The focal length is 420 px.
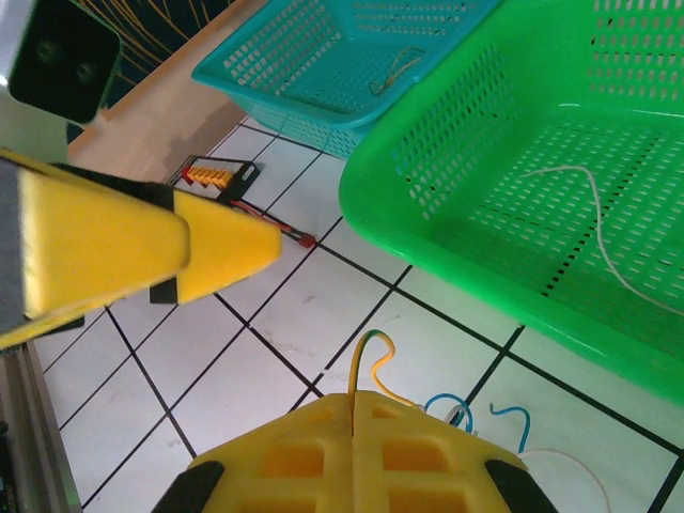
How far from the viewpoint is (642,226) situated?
0.276 metres

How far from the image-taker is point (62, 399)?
1.438ft

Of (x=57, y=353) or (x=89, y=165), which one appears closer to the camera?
(x=57, y=353)

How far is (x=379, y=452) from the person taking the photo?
0.222 ft

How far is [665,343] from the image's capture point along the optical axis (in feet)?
0.767

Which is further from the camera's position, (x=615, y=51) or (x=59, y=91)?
(x=615, y=51)

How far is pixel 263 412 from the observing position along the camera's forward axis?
1.066ft

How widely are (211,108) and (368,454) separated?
0.697 metres

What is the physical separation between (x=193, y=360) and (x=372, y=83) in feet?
1.254

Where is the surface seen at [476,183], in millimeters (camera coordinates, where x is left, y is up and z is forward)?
(-112, 65, 351)

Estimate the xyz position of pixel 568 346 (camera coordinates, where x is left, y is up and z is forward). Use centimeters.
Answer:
(-9.3, -3.5, 17.2)

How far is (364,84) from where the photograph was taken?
0.532m

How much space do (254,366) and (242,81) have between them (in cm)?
39.5

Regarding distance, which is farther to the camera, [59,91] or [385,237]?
[385,237]

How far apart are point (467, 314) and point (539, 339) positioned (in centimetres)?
4.9

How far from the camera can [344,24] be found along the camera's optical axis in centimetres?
60.4

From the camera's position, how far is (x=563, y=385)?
247mm
